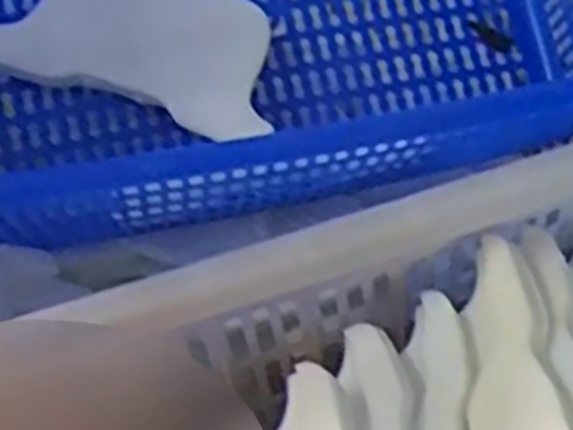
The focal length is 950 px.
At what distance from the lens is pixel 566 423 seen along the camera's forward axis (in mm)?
523

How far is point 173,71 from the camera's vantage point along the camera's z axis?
0.76 m

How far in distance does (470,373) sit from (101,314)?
8.42 inches

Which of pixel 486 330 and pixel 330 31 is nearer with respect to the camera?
pixel 486 330

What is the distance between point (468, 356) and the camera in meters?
0.55

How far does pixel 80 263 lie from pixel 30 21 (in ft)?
0.66

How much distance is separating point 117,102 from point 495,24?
1.101ft

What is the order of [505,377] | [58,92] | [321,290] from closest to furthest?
[505,377], [321,290], [58,92]

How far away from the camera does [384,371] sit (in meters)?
0.56

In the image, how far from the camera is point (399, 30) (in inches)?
32.22

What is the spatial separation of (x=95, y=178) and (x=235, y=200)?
15.1cm

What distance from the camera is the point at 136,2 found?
0.78 meters

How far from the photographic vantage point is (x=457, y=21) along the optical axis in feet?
2.72

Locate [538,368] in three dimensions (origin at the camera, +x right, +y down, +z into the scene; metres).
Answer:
(0.144, 0.088, 0.531)

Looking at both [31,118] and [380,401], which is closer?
[380,401]

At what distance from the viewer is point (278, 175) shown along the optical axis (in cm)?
61.2

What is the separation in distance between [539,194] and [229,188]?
19.8 centimetres

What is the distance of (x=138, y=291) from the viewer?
0.54 meters

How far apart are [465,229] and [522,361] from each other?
0.288 feet

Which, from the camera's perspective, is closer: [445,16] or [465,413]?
[465,413]

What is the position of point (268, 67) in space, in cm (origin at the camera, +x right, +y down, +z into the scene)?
(-1.5, -12.0, 77.9)

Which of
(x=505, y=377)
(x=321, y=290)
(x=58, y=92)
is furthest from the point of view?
(x=58, y=92)

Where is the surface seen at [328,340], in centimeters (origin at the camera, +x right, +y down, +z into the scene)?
(2.9, 8.7, 64.9)
